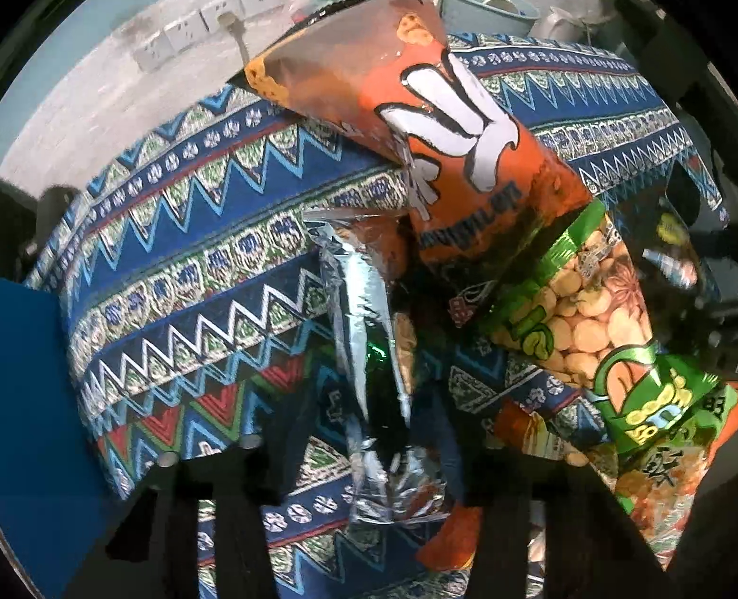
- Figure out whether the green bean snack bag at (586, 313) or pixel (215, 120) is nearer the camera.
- The green bean snack bag at (586, 313).
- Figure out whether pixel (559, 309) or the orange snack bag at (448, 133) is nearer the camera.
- The orange snack bag at (448, 133).
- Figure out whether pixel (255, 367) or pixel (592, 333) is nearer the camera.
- Pixel (592, 333).
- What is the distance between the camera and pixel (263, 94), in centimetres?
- About 9.5 cm.
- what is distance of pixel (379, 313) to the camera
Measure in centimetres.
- About 10.1 cm.
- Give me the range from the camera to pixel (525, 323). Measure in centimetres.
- About 11.0 cm.
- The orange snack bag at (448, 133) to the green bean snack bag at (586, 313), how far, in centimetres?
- About 7.9 cm.
